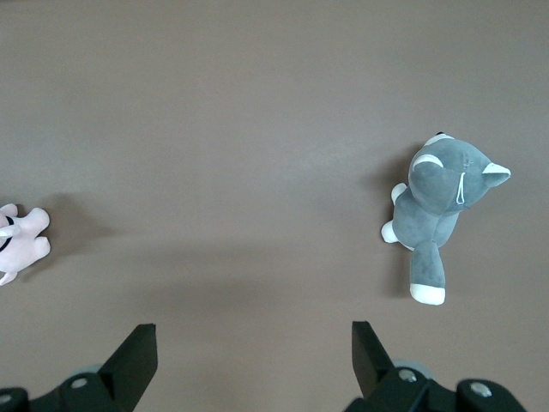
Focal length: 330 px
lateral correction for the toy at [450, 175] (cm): right 26.3
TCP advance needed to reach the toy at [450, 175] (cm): 31.6
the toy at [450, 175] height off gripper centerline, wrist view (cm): up 6.9
